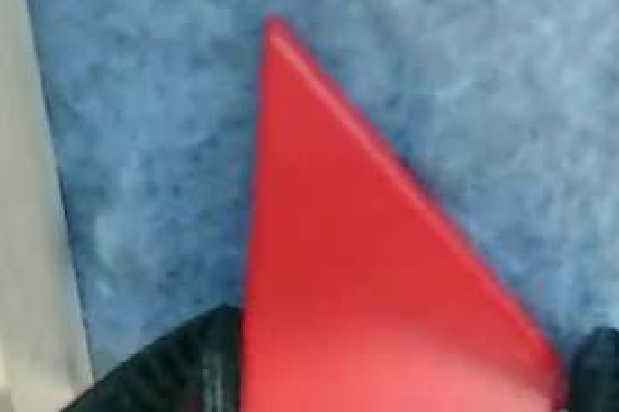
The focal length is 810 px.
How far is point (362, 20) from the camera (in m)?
0.101
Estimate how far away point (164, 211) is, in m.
0.112
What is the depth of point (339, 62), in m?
0.103
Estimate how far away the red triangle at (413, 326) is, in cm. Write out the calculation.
Actual size ≈ 4.0 cm
Edge pixels: (246, 313), (542, 336)
Apparent size = √((542 - 246)² + (336 - 313)²) = 297 px
Depth = focal length · actual size / apparent size = 810 · 4.0 / 297 = 10.9 cm
